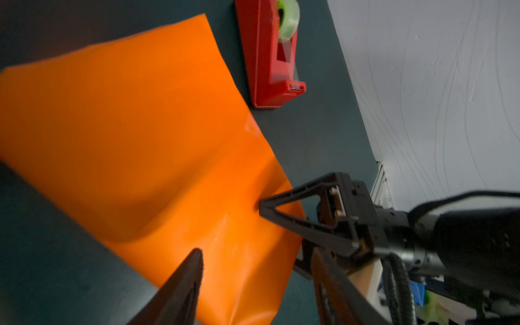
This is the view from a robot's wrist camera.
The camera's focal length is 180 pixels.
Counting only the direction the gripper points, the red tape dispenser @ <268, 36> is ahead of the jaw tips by 20.7 cm.
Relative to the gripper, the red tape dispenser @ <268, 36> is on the right.
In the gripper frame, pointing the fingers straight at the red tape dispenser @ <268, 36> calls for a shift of 1.3 cm right and 11.3 cm up.
